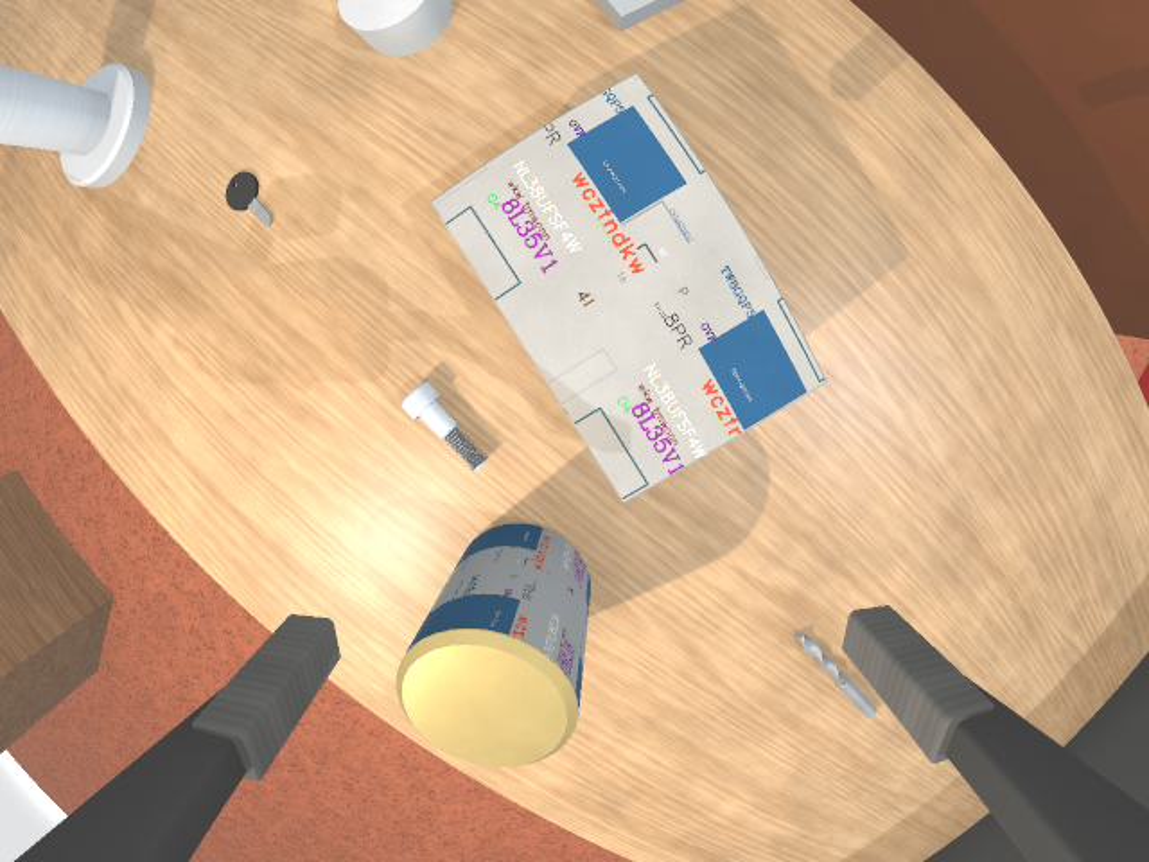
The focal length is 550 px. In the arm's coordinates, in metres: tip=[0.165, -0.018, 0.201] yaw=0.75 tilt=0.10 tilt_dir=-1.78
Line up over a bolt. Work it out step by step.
Bolt: pixel (440, 422)
Spot straight below the gripper: (606, 475)
Offset right in the picture ≈ -0.082 m
Offset up in the picture ≈ 0.006 m
Picture right, in the arm's axes = (cos(yaw), sin(yaw)) = (cos(0.75), sin(0.75)) = (0.732, 0.682)
Picture up, in the arm's axes = (-sin(yaw), cos(yaw)) = (-0.682, 0.732)
Move = offset right * picture right + offset up * picture up = -0.082 * (0.732, 0.682) + 0.006 * (-0.682, 0.732) = (-0.064, -0.052) m
New position = tip + move = (0.165, -0.018) + (-0.064, -0.052) = (0.101, -0.070) m
Distance to move = sqrt((-0.064)^2 + (-0.052)^2) = 0.082 m
Lined up before moving (within 0.02 m)? 0.082 >= 0.02, so no
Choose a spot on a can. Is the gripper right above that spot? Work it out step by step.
Can: pixel (501, 650)
Spot straight below the gripper: (606, 475)
Offset right in the picture ≈ -0.036 m
Offset up in the picture ≈ -0.056 m
Picture right, in the arm's axes = (cos(yaw), sin(yaw)) = (cos(0.75), sin(0.75)) = (0.732, 0.682)
Picture up, in the arm's axes = (-sin(yaw), cos(yaw)) = (-0.682, 0.732)
Move = offset right * picture right + offset up * picture up = -0.036 * (0.732, 0.682) + (-0.056) * (-0.682, 0.732) = (0.012, -0.066) m
New position = tip + move = (0.165, -0.018) + (0.012, -0.066) = (0.177, -0.084) m
Distance to move = sqrt(0.012^2 + (-0.066)^2) = 0.067 m
Lined up (within 0.02 m)? 0.067 >= 0.02, so no
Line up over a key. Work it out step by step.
Key: pixel (246, 196)
Spot straight below the gripper: (606, 475)
Offset right in the picture ≈ -0.204 m
Offset up in the picture ≈ 0.135 m
Picture right, in the arm's axes = (cos(yaw), sin(yaw)) = (cos(0.75), sin(0.75)) = (0.732, 0.682)
Picture up, in the arm's axes = (-sin(yaw), cos(yaw)) = (-0.682, 0.732)
Move = offset right * picture right + offset up * picture up = -0.204 * (0.732, 0.682) + 0.135 * (-0.682, 0.732) = (-0.241, -0.040) m
New position = tip + move = (0.165, -0.018) + (-0.241, -0.040) = (-0.076, -0.058) m
Distance to move = sqrt((-0.241)^2 + (-0.040)^2) = 0.244 m
Lined up before moving (within 0.02 m)? 0.244 >= 0.02, so no
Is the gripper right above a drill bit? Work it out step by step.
Drill bit: pixel (839, 677)
Spot straight below the gripper: (606, 475)
Offset right in the picture ≈ 0.148 m
Offset up in the picture ≈ -0.155 m
Picture right, in the arm's axes = (cos(yaw), sin(yaw)) = (cos(0.75), sin(0.75)) = (0.732, 0.682)
Picture up, in the arm's axes = (-sin(yaw), cos(yaw)) = (-0.682, 0.732)
Move = offset right * picture right + offset up * picture up = 0.148 * (0.732, 0.682) + (-0.155) * (-0.682, 0.732) = (0.214, -0.013) m
New position = tip + move = (0.165, -0.018) + (0.214, -0.013) = (0.379, -0.031) m
Distance to move = sqrt(0.214^2 + (-0.013)^2) = 0.214 m
Lined up (within 0.02 m)? 0.214 >= 0.02, so no
